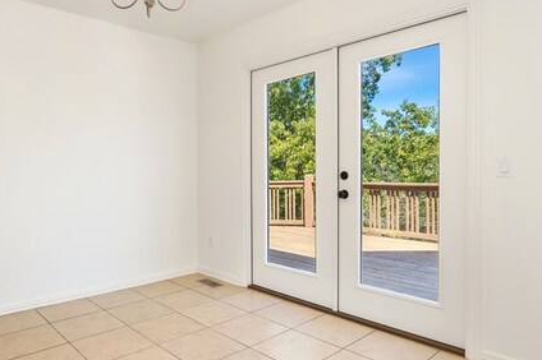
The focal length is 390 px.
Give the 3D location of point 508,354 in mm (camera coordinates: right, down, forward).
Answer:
(1374, 1025, 2430)

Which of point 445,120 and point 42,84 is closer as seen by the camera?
point 445,120

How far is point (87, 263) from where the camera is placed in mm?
3550

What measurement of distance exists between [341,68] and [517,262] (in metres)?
1.81

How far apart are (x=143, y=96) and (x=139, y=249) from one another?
5.32 feet

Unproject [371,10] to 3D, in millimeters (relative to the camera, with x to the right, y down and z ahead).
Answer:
(729, -1255, 2983)

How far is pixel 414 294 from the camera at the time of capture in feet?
9.40

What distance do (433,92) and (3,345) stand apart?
135 inches

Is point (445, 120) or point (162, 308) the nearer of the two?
point (445, 120)

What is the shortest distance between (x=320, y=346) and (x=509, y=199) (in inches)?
58.2

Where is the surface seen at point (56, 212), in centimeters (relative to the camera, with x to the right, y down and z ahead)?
(-195, 30, 334)

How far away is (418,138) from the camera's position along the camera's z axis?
9.39 ft

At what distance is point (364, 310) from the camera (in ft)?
10.2

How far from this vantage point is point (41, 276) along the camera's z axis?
3.25 meters

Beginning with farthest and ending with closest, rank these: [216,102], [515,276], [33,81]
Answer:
[216,102] > [33,81] > [515,276]

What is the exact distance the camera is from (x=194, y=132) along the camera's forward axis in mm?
4468

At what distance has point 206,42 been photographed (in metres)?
4.32

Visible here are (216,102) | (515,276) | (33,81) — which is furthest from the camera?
(216,102)

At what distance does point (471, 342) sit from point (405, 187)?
1.06 meters

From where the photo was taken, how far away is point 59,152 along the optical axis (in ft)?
11.0

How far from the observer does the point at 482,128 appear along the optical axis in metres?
2.50

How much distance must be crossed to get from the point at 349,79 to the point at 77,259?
2907mm
